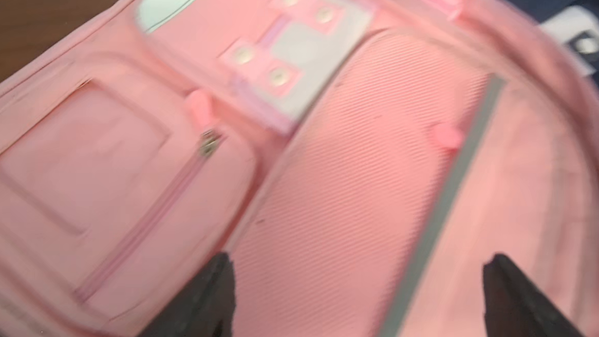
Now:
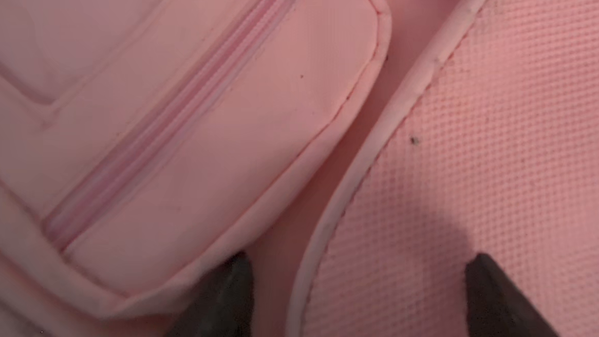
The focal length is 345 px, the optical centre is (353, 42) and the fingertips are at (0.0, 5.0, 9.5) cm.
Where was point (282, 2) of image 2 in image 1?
[200, 164]
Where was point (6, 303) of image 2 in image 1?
[53, 335]
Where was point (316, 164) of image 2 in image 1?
[213, 242]
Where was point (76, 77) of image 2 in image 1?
[96, 218]
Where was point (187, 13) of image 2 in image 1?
[153, 176]
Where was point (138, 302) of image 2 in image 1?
[116, 321]
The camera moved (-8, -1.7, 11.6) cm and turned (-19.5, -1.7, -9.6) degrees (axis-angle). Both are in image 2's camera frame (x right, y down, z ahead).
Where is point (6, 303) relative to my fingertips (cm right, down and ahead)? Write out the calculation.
Same point in image 1: (53, 335)
Lens distortion: small, but non-square pixels can throw off triangulation
Depth ~ 8.2 cm
Right of the camera ~ -8.4 cm
Down from the camera ~ 5.8 cm
From the fingertips = (right, down, depth) - fingertips = (-8.4, 5.8, 8.2) - (0.0, 5.0, 9.5) = (-8.4, 0.8, -1.3) cm
Would the fingertips close on that exact spot? no
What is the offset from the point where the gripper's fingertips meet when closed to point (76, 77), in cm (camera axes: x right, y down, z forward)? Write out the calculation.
Same point in image 1: (96, 218)
Lens distortion: small, but non-square pixels can throw off triangulation
Depth ~ 9.4 cm
Right of the camera = (x - centre x) * depth / focal length = (76 - 353) * 9.4 / 345 = -7.5 cm
Down from the camera = (y - centre y) * depth / focal length = (77 - 42) * 9.4 / 345 = 1.0 cm
From the fingertips = (right, down, depth) - fingertips = (-7.5, 1.0, 9.4) - (0.0, 5.0, 9.5) = (-7.5, -4.0, -0.1) cm
Would the fingertips close on that exact spot? no
